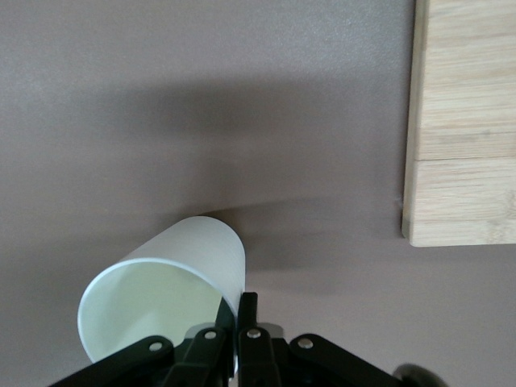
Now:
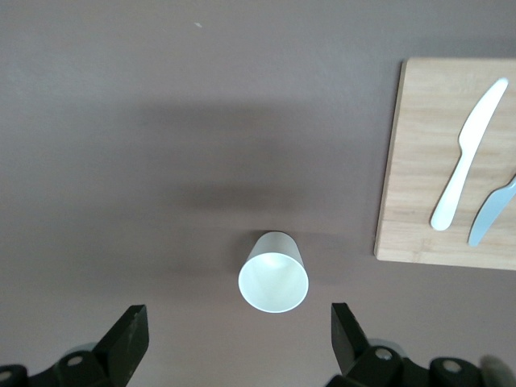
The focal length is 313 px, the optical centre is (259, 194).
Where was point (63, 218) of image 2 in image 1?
out of view
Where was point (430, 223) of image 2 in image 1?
out of view
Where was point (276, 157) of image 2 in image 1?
[168, 55]
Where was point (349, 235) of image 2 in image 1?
[348, 202]
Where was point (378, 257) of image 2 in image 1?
[413, 241]
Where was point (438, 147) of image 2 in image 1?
out of view
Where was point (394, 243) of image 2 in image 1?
[446, 209]
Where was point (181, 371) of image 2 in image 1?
out of view
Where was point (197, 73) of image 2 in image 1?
out of view
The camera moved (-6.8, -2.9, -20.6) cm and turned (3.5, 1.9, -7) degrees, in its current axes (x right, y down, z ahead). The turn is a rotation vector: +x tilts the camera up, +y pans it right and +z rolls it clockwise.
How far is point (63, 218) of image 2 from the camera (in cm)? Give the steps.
In image 1: out of view, so can't triangulate
Depth by eye: about 43.5 cm
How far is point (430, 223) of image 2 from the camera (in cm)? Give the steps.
In image 1: out of view, so can't triangulate
Depth by eye: about 37.5 cm
